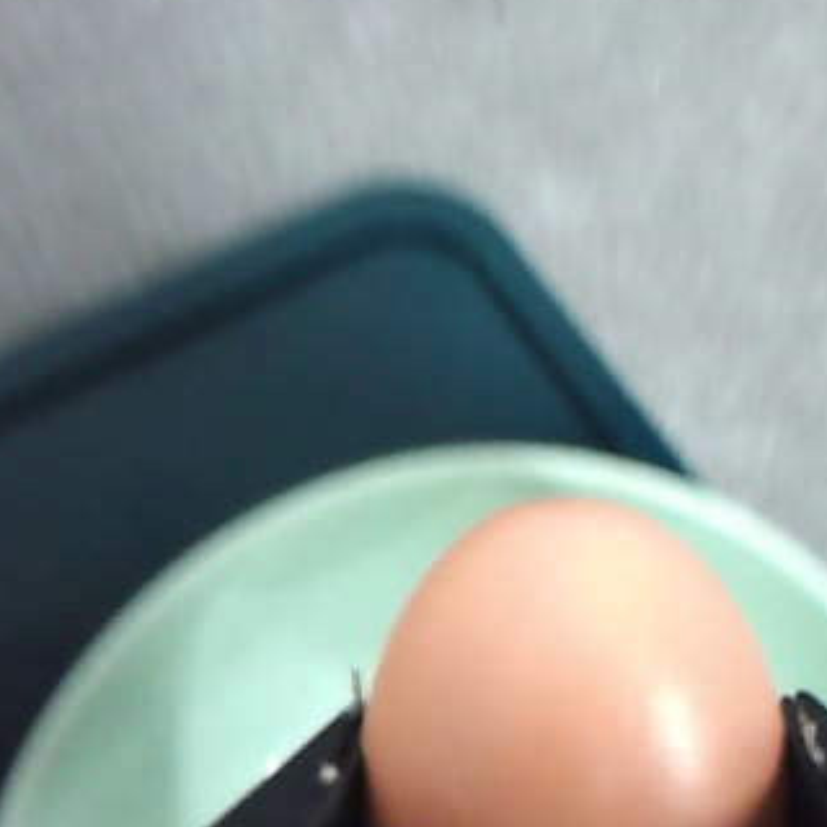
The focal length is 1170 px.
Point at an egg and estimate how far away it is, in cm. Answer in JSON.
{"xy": [575, 730], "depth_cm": 9.8}
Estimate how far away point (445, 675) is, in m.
0.104
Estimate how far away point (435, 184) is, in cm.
27.3
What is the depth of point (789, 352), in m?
0.272
